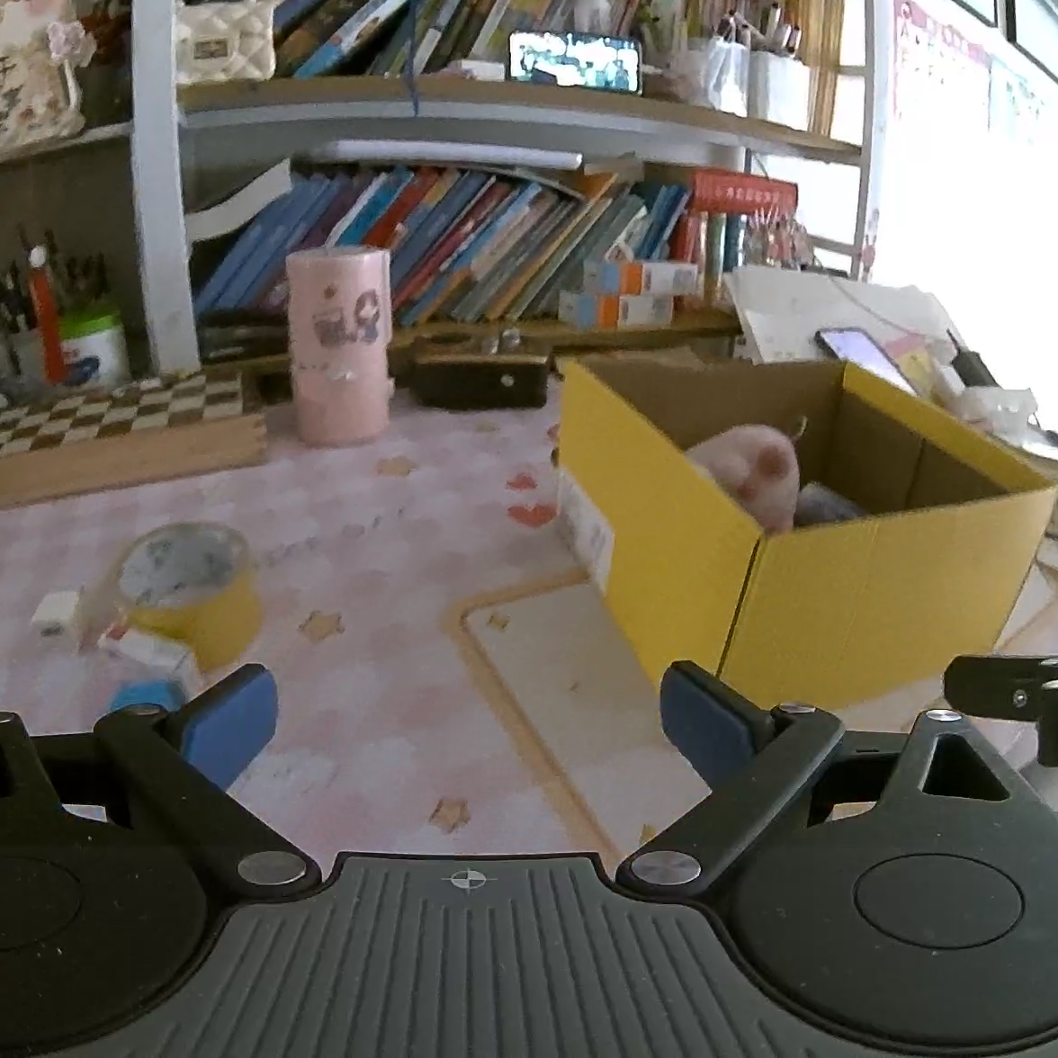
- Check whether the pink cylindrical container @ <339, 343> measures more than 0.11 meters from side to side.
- no
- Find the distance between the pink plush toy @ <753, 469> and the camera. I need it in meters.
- Somewhere near 0.399 meters.
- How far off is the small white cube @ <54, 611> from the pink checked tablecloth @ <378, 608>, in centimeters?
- They're about 19.0 centimeters apart.
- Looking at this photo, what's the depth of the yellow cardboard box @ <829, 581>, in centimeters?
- I'd estimate 24.5 centimeters.
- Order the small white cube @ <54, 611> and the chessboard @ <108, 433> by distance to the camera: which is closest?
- Going with the small white cube.
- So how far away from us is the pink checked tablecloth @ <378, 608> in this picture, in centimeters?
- The camera is 37.7 centimeters from the pink checked tablecloth @ <378, 608>.
